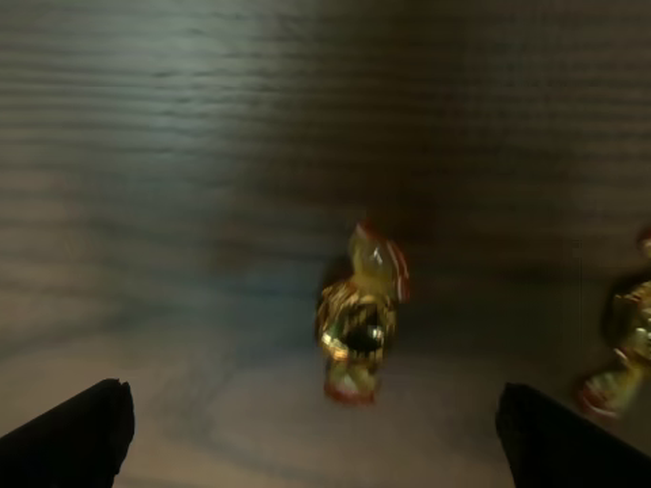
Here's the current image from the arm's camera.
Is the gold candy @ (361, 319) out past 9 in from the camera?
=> Nope
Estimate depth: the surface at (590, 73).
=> ~4.0 in
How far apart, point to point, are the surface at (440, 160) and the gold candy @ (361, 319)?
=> ~1.7 in
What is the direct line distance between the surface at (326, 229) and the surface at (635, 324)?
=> ~3.3 in
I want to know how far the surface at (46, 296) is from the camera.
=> ~5.0 in
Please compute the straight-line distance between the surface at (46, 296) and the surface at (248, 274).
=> ~2.3 in
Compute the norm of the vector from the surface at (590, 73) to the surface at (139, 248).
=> ~4.7 in
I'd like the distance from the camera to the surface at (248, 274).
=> ~4.8 in
